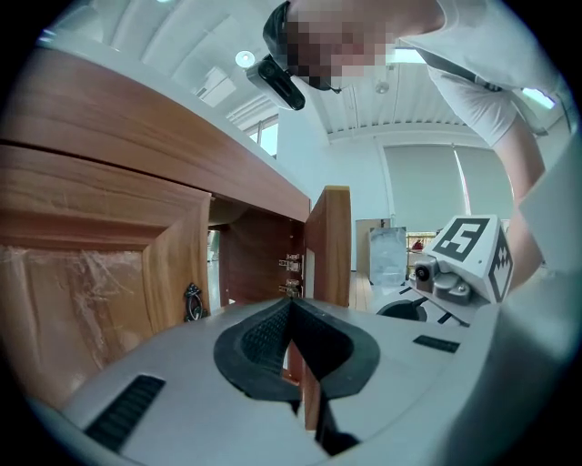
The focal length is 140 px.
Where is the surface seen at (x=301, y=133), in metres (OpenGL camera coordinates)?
(0.295, 2.707, -3.299)

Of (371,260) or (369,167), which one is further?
(369,167)

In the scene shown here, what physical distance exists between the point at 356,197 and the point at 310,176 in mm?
1195

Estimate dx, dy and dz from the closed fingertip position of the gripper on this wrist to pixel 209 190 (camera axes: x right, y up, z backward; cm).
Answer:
(-9.4, 9.7, -2.1)

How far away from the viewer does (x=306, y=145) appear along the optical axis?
323.0 cm

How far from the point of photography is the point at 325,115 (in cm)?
231.6

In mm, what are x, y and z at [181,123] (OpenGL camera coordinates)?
(-108, 107, -92)

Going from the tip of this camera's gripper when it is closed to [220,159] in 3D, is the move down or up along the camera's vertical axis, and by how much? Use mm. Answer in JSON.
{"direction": "up", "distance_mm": 138}

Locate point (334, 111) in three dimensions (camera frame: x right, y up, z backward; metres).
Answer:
(0.880, 2.437, -2.185)

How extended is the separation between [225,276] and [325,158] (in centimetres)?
330.7

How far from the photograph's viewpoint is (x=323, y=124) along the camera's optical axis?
236.7 centimetres

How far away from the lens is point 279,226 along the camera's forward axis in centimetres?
45.3

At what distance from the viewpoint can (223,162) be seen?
0.470 feet

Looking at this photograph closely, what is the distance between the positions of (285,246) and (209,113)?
0.38m

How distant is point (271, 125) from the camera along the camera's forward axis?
4248mm

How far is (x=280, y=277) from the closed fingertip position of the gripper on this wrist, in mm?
340

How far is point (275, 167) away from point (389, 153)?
355.8 centimetres

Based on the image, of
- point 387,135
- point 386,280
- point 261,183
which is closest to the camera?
point 261,183

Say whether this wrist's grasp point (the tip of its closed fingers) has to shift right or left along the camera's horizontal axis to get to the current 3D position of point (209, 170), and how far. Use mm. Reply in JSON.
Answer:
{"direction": "left", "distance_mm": 95}

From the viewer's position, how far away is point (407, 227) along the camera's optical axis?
228.6 centimetres

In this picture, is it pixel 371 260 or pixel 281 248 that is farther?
pixel 371 260

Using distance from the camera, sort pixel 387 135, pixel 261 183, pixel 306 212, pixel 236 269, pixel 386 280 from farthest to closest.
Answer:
pixel 387 135 → pixel 386 280 → pixel 236 269 → pixel 306 212 → pixel 261 183

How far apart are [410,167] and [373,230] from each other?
1916 mm

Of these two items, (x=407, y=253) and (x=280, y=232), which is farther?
(x=407, y=253)

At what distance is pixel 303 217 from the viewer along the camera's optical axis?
36.8cm

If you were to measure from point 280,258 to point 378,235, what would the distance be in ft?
6.89

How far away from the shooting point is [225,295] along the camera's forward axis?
54.5cm
